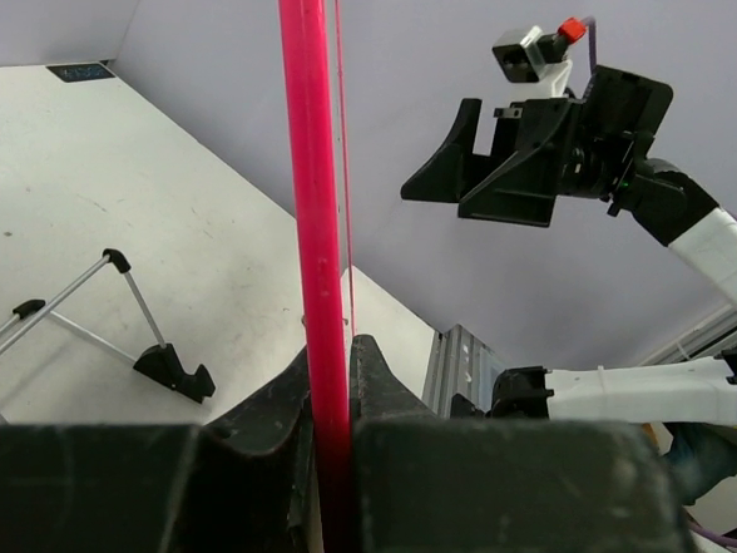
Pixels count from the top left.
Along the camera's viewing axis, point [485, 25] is 70 cm out.
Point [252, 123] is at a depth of 82 cm.
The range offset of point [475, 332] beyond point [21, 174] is 39 cm.
